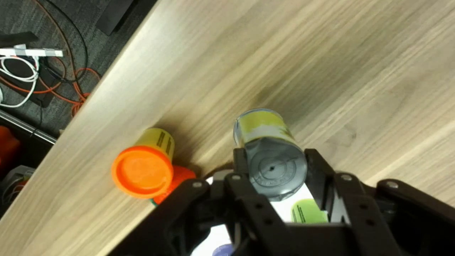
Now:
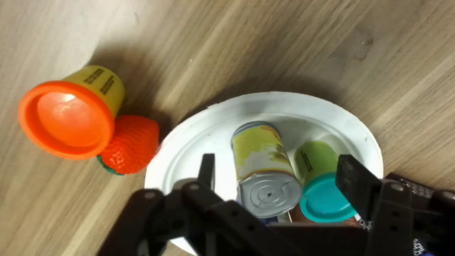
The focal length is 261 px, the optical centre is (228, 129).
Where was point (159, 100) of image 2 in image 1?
[197, 155]
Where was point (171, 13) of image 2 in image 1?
[219, 103]
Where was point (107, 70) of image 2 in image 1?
[166, 133]
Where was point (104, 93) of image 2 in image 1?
[168, 154]
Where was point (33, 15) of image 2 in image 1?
[124, 92]
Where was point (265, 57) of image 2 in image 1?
hidden
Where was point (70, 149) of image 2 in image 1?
[138, 191]
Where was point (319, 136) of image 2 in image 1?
hidden
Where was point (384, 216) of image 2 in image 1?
on the gripper
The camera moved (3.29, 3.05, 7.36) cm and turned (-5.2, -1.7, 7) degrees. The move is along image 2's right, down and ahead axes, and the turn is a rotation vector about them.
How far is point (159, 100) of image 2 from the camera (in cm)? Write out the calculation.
Match in image 1: (197, 155)
Lens distortion: small
With the camera's turn undone = (197, 155) rotated by (5.2, 1.7, -7) degrees = (207, 134)
Shift in x = 207 - 159 = 48 px
Pixels from centre = 207 - 228 = -21 px
Depth = (focal length * move right - pixels from centre * move ahead) / shift = (261 * 3.29 - (-21) * 7.36) / 48 = (858.69 - (-154.56)) / 48 = 1013.25 / 48 = 21.1 cm
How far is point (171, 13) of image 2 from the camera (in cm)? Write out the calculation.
Match in image 1: (219, 103)
Lens distortion: small
With the camera's turn undone = (219, 103) rotated by (5.2, 1.7, -7) degrees = (222, 80)
Shift in y = 80 - 13 = 67 px
Pixels from centre = 80 - 129 = -49 px
Depth = (focal length * move down - pixels from centre * move ahead) / shift = (261 * 3.05 - (-49) * 7.36) / 67 = (796.05 - (-360.64)) / 67 = 1156.69 / 67 = 17.3 cm
